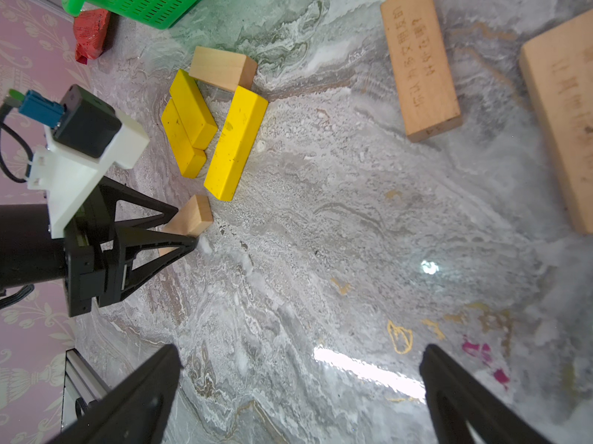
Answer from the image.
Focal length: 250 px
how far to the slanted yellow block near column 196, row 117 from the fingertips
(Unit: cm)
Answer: 23.7 cm away.
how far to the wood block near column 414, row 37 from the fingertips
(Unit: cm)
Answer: 15.2 cm away.
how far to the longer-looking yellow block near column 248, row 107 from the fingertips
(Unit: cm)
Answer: 17.9 cm away.
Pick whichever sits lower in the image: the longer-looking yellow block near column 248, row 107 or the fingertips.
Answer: The fingertips are lower in the image.
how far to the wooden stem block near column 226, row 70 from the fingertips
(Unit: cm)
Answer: 23.0 cm away.
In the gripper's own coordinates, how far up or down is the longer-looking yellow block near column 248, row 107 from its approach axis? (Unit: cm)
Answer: Shift 7.2 cm up.
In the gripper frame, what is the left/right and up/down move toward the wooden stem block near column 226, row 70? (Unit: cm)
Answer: Move 6.6 cm left and 9.9 cm up.
